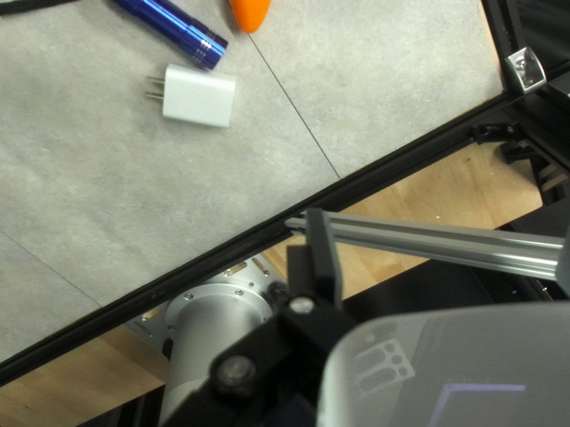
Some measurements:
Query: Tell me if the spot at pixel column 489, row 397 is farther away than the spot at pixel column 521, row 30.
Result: nope
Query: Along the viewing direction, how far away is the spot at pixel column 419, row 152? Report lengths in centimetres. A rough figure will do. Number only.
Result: 38
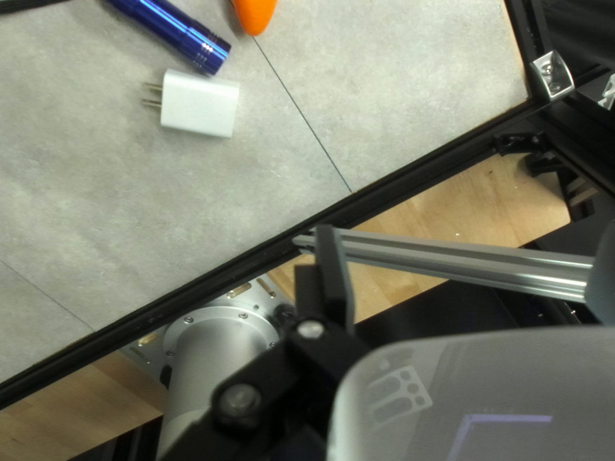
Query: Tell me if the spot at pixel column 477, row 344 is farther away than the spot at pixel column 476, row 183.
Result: nope
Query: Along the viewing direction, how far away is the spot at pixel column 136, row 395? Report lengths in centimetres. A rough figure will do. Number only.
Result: 53
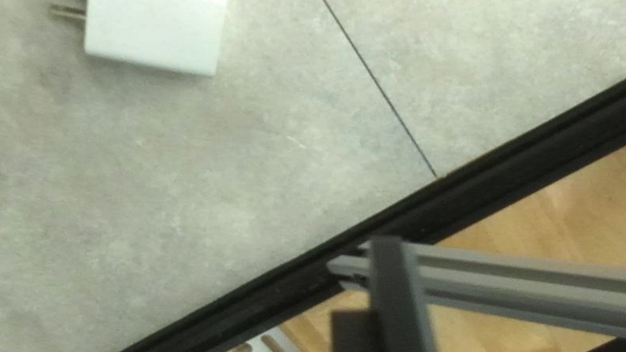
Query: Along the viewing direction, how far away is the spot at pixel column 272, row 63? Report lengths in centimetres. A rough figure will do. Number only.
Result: 37
